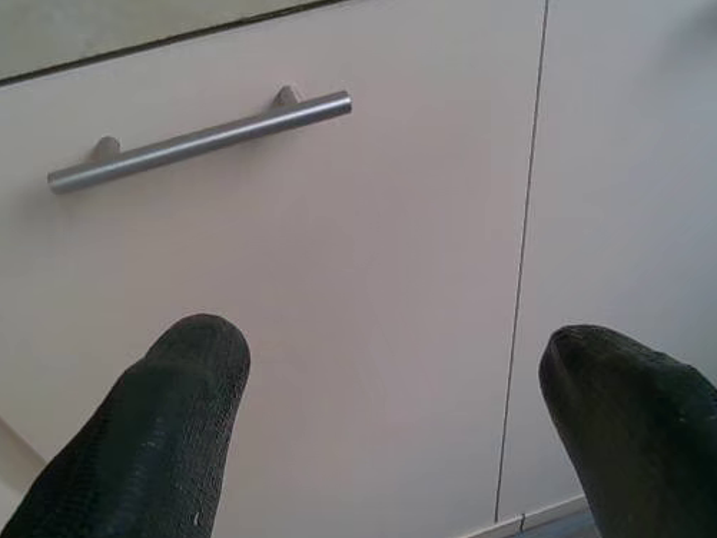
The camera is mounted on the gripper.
Operator: Tell me how much more distant the surface at (511, 381) is than the surface at (192, 384).
a: 269 mm b: 478 mm
Robot: b
Operator: What's the straight distance from the surface at (30, 196) over to the surface at (511, 381)?
a: 432 mm b: 212 mm
Robot: a
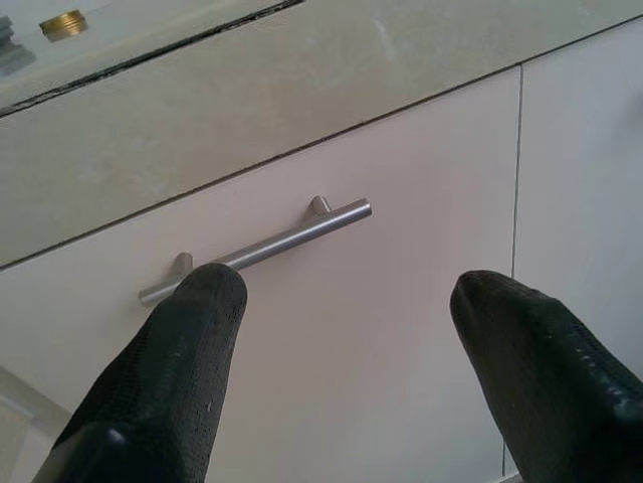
Operator: What's the straight distance from the surface at (480, 357) over to the surface at (234, 25)?
a: 165 mm b: 77 mm
Robot: a
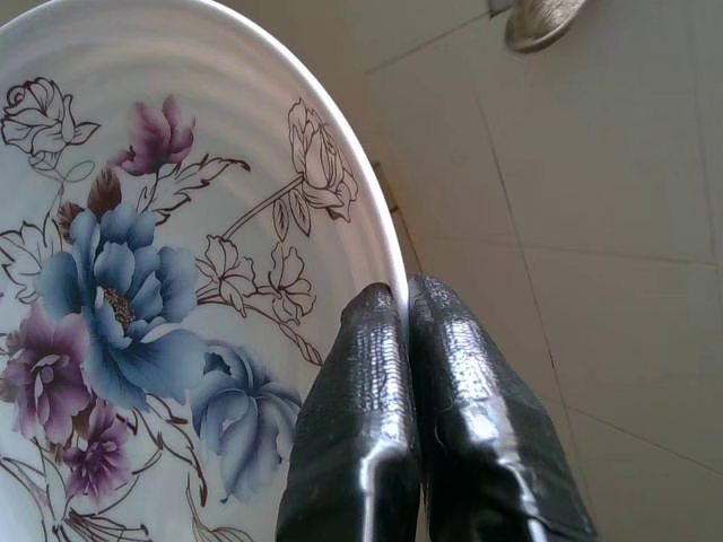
Operator: What's the straight distance from the surface at (565, 328) over to the surface at (627, 297)?
a: 106 mm b: 352 mm c: 58 mm d: 193 mm
Robot: a
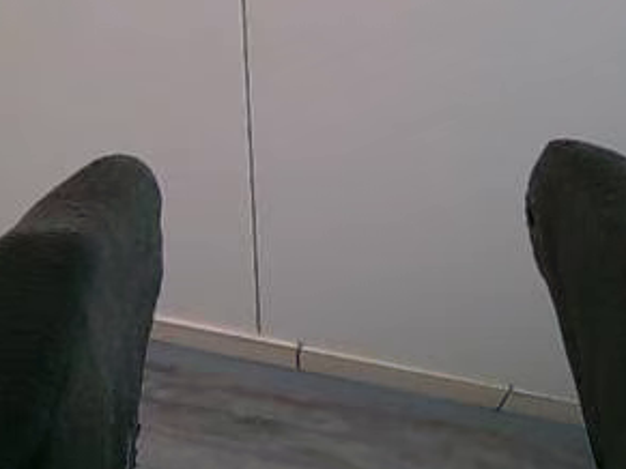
Operator: What's the straight distance from the surface at (564, 194) over to the surface at (513, 416)?
a: 448 mm b: 846 mm
Robot: b
